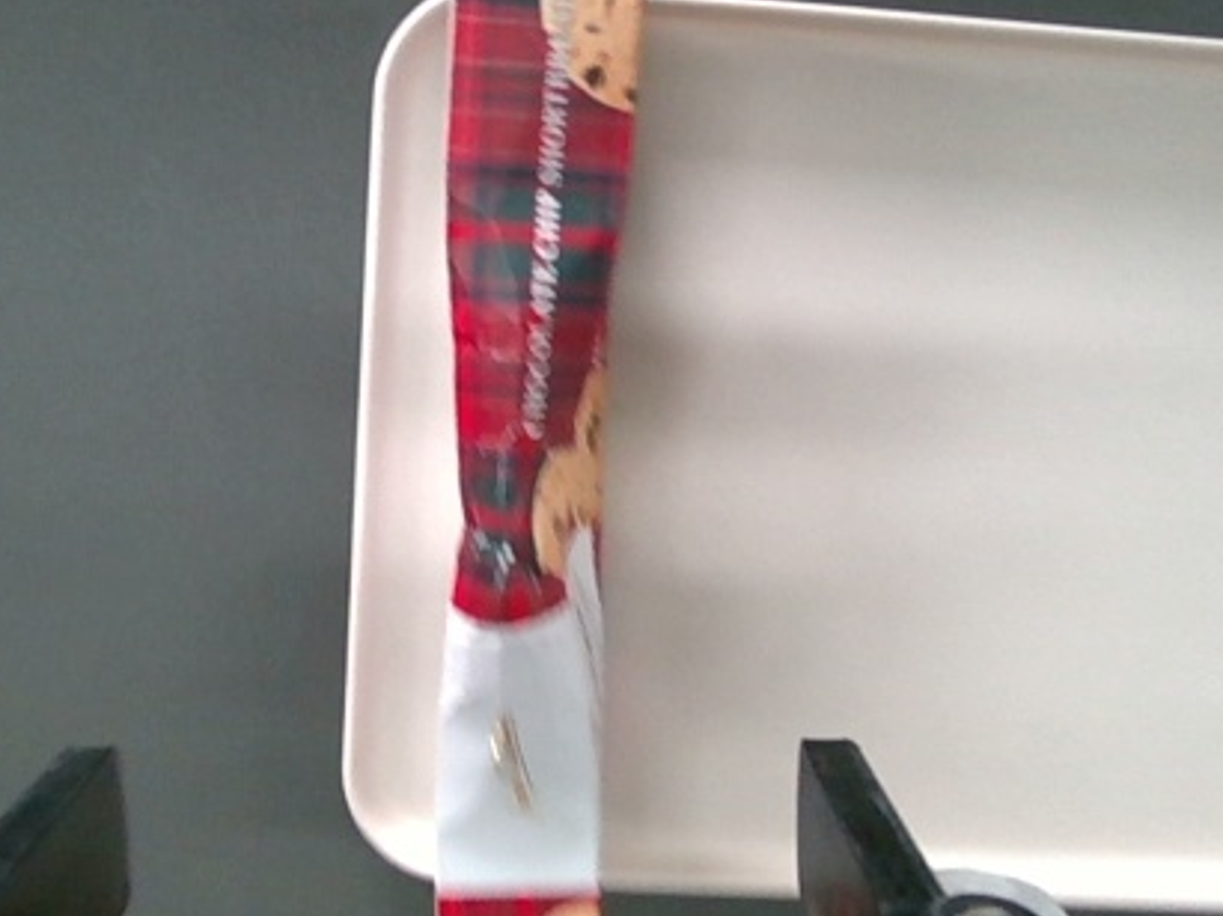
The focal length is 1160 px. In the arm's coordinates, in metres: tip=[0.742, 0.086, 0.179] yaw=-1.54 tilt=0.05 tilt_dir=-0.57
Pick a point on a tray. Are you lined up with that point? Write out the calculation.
Tray: pixel (1048, 414)
Going straight down, the gripper lands at: (469, 556)
Error right in the picture ≈ 0.166 m
Error up in the picture ≈ 0.018 m
Picture right, in the arm's axes = (cos(yaw), sin(yaw)) = (cos(-1.54), sin(-1.54)) = (0.031, -1.000)
Picture up, in the arm's axes = (-sin(yaw), cos(yaw)) = (1.000, 0.031)
Move = error right * picture right + error up * picture up = 0.166 * (0.031, -1.000) + 0.018 * (1.000, 0.031) = (0.023, -0.165) m
Goal = tip + move = (0.742, 0.086) + (0.023, -0.165) = (0.765, -0.079) m
Length of the move = sqrt(0.023^2 + (-0.165)^2) = 0.167 m
Lined up (within 0.02 m)? 0.167 >= 0.02, so no
